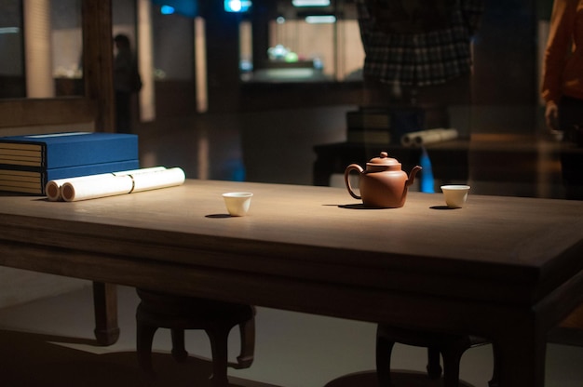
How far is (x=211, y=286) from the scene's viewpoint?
66.6 inches

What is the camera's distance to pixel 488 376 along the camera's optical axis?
2.66m

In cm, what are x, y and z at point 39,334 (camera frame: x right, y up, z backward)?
(-93, -52, -319)

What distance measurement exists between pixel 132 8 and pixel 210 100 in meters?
0.58

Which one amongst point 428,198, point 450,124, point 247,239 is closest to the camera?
point 247,239

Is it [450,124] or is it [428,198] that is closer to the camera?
[428,198]

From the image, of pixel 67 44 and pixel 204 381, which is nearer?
pixel 204 381

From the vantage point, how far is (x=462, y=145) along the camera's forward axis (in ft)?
11.3

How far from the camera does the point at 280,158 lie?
4133 millimetres

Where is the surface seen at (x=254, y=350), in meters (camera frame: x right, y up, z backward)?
(-0.13, -0.54, -2.94)

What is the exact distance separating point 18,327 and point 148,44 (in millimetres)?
1659

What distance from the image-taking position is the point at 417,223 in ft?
5.91

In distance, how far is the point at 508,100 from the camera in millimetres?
3311

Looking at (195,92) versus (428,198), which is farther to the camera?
(195,92)

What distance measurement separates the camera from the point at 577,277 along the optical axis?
1.65m

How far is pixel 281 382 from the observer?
2.62 metres

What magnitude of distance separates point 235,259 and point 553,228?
0.64 m

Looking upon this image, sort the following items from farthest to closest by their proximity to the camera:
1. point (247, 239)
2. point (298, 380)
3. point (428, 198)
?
1. point (298, 380)
2. point (428, 198)
3. point (247, 239)

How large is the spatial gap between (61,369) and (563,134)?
77.9 inches

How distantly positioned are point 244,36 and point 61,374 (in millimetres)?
1958

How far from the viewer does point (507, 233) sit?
5.49 feet

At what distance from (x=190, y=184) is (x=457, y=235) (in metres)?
1.14

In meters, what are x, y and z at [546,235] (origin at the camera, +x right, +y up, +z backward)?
(0.49, -0.08, -1.64)
